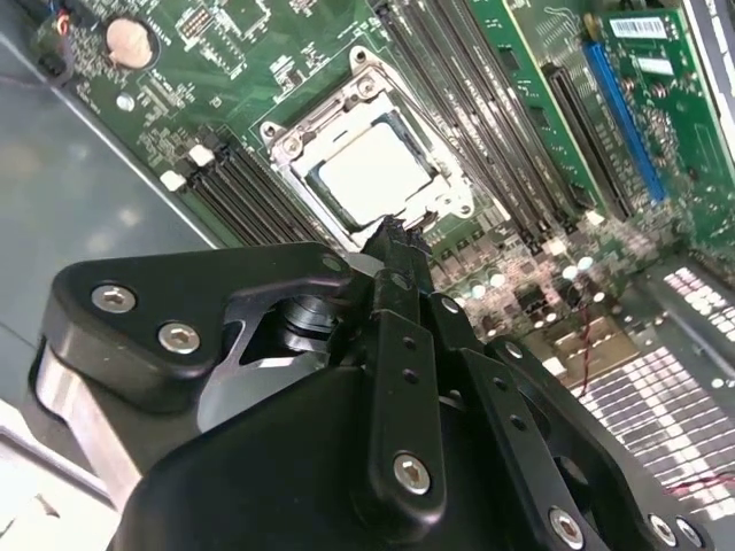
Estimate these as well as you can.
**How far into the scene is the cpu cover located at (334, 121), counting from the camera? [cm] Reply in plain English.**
21.6 centimetres or so.

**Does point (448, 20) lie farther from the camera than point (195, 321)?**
Yes.

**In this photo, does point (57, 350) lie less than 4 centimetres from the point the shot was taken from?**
No.

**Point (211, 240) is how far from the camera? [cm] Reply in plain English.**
It's 24.9 centimetres away.

